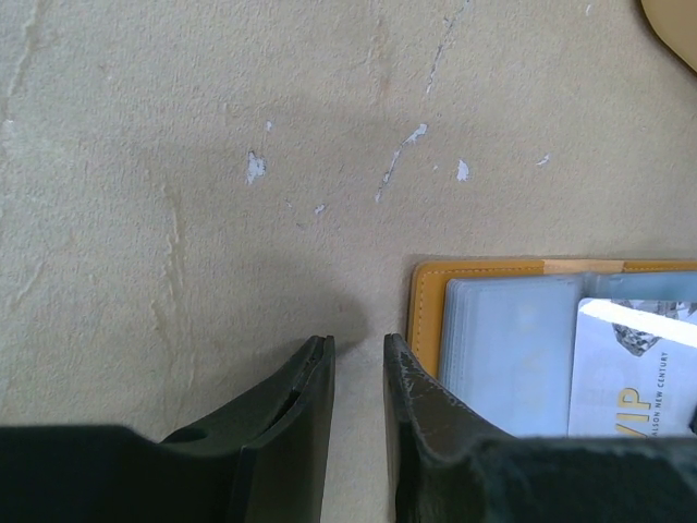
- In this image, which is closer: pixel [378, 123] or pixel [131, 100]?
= pixel [131, 100]
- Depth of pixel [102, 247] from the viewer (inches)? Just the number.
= 5.0
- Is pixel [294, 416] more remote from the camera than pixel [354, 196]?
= no
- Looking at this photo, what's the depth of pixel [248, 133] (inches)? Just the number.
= 5.3
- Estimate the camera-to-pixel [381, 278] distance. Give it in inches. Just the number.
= 6.2
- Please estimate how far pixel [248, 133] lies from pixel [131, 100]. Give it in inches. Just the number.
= 1.2
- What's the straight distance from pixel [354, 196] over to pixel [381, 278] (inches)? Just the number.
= 1.1
